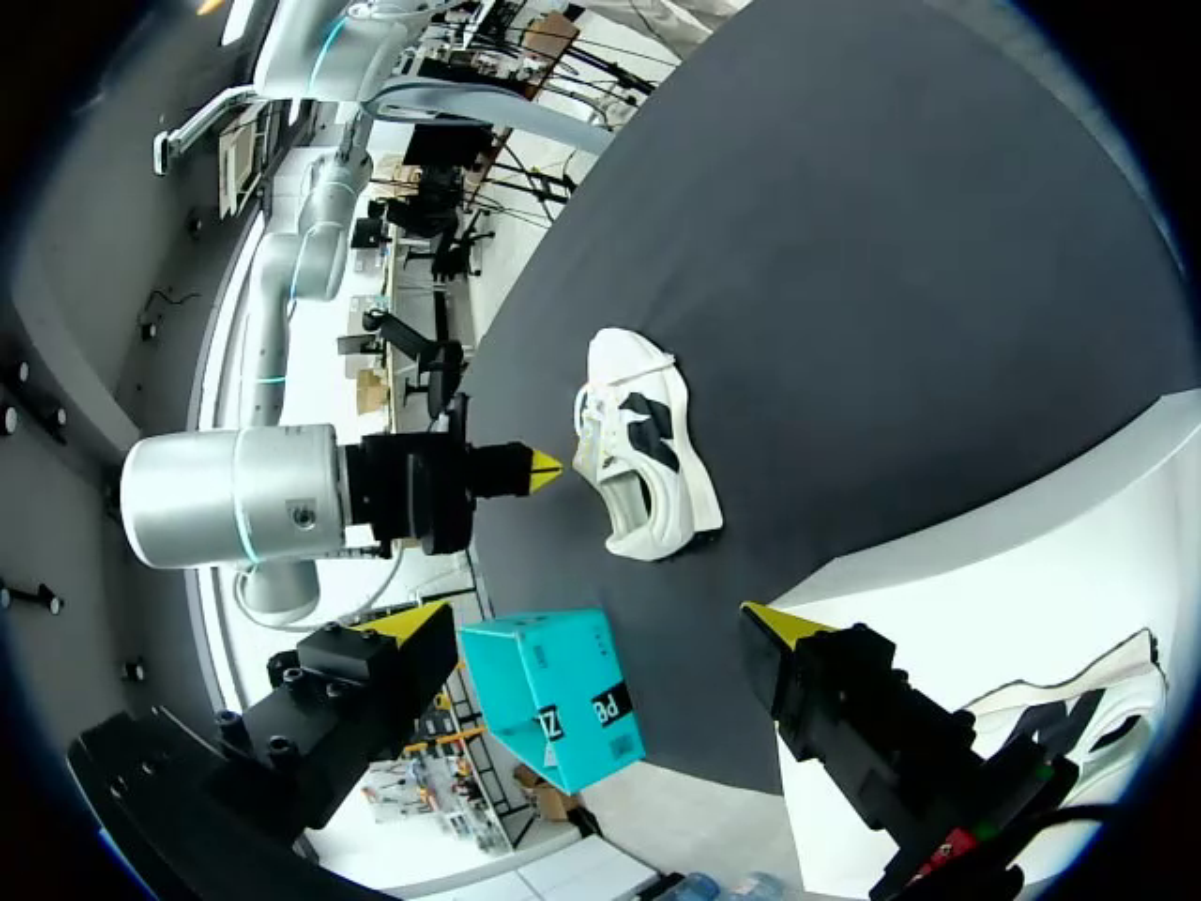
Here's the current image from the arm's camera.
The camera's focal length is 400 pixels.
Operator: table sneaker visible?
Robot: Yes.
